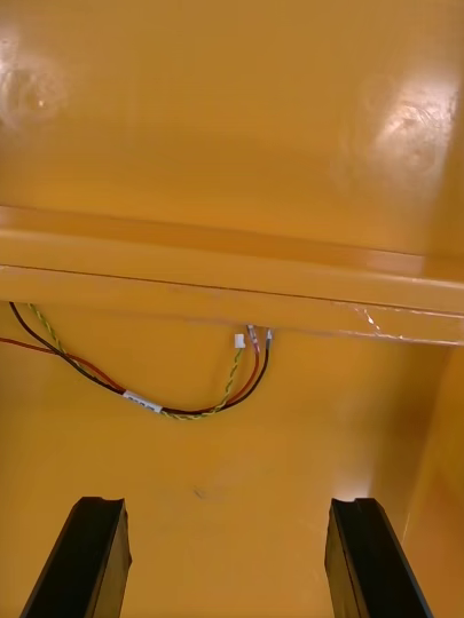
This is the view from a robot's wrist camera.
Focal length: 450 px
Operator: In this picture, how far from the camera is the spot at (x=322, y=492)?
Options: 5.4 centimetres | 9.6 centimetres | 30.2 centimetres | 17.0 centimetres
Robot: 30.2 centimetres
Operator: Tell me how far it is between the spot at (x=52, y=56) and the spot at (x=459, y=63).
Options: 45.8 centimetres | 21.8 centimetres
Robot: 21.8 centimetres
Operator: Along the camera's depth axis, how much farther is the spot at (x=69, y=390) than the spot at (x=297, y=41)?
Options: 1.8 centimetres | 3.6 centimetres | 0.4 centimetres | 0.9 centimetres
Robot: 3.6 centimetres
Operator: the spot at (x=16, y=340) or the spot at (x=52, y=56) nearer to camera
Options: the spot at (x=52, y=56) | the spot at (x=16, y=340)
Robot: the spot at (x=52, y=56)
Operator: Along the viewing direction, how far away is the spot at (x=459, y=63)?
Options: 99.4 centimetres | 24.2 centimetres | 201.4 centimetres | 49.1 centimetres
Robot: 24.2 centimetres
